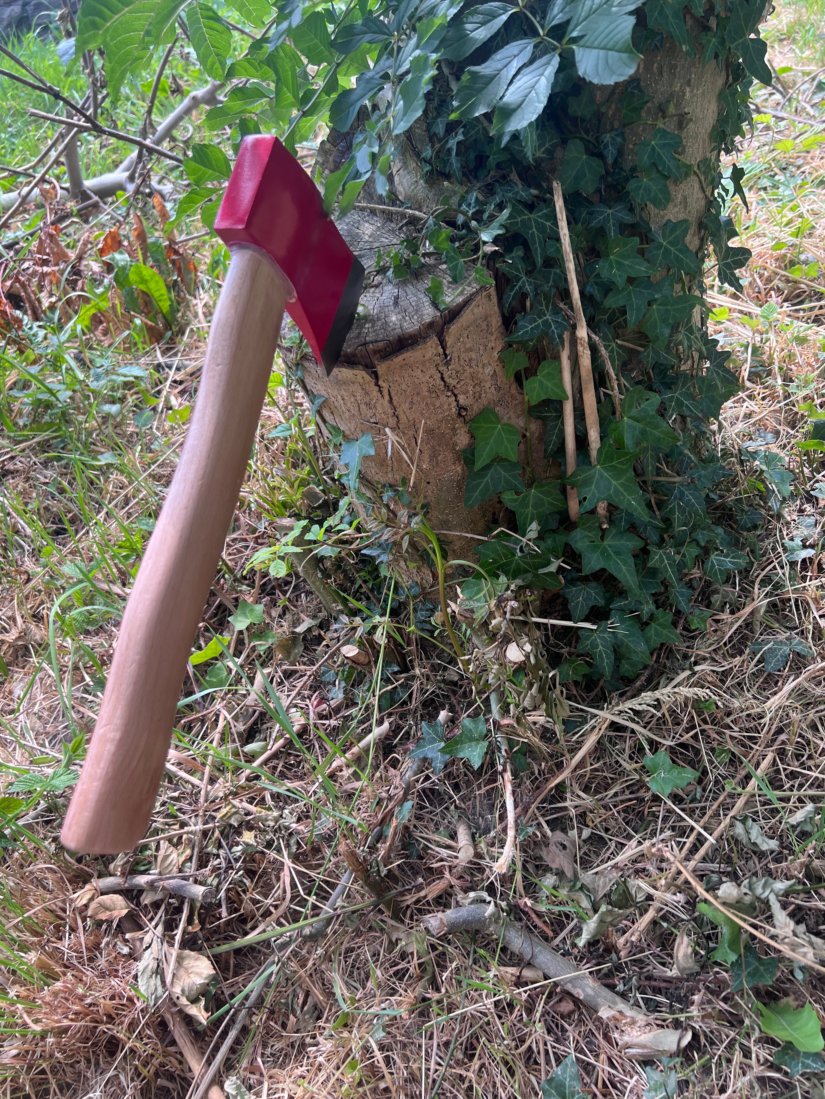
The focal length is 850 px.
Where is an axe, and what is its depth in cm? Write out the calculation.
Pixel: (209, 475)
Opposite edges: (93, 848), (297, 162)
Span in the image = √((297 - 93)² + (848 - 162)²) = 716 px
True span ≈ 37.1 cm
Depth = focal length × true span / span in the image = 850 × 37.1 / 716 = 44.0 cm
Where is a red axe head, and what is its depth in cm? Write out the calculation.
Pixel: (294, 242)
Opposite edges: (243, 141), (342, 345)
Span in the image = √((342 - 243)² + (345 - 141)²) = 227 px
True span ≈ 13.0 cm
Depth = focal length × true span / span in the image = 850 × 13.0 / 227 = 48.7 cm
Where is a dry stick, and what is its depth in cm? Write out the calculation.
Pixel: (580, 344)
Opposite edges: (557, 179), (603, 525)
Span in the image = √((603 - 557)² + (525 - 179)²) = 349 px
True span ≈ 23.7 cm
Depth = focal length × true span / span in the image = 850 × 23.7 / 349 = 57.7 cm
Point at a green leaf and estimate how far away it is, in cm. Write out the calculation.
Pixel: (525, 96)
Opposite edges: (498, 133), (556, 54)
Span in the image = √((556 - 498)² + (133 - 54)²) = 98 px
True span ≈ 5.2 cm
Depth = focal length × true span / span in the image = 850 × 5.2 / 98 = 45.1 cm
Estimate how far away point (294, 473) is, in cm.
75.8
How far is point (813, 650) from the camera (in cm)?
60.9
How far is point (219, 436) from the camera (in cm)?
44.3
